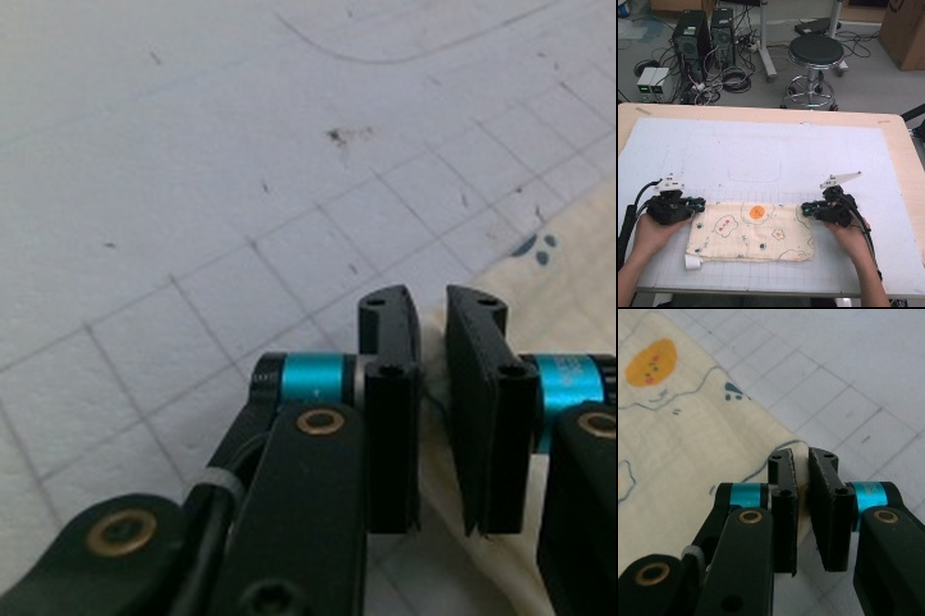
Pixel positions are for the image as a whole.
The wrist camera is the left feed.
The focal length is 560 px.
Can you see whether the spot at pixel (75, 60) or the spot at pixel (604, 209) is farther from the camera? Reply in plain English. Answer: It's the spot at pixel (75, 60).
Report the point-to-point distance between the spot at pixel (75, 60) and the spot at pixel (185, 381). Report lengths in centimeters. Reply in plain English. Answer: approx 10.3 centimeters
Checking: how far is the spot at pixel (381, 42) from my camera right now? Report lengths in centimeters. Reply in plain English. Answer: About 17.7 centimeters from the camera.
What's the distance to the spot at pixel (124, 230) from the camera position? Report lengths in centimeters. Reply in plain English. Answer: Roughly 13.4 centimeters.
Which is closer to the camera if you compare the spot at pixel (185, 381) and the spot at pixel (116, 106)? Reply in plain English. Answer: Going with the spot at pixel (185, 381).
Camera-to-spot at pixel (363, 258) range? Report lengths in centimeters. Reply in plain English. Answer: I'd say 13.4 centimeters.
